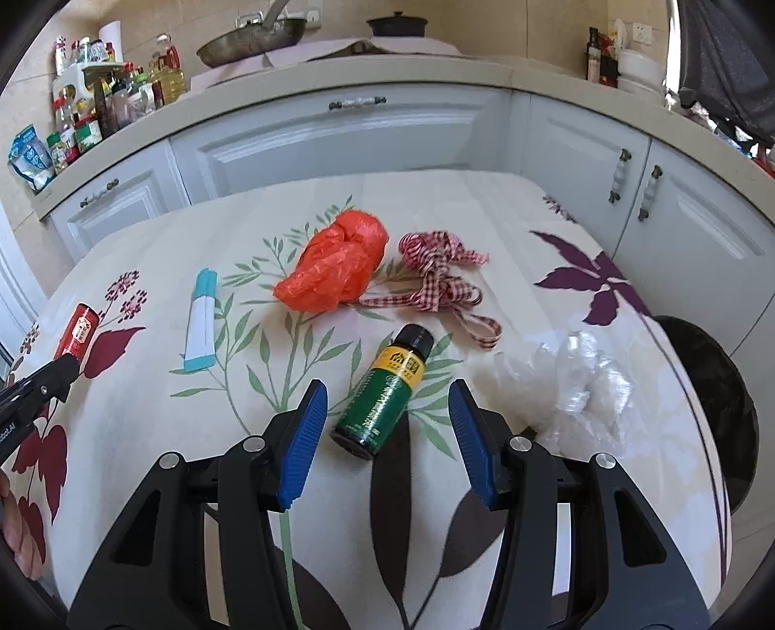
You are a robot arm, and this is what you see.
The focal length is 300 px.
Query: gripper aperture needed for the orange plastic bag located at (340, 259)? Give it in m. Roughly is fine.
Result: ~0.04 meters
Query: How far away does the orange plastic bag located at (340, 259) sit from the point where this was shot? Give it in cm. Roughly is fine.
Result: ~15 centimeters
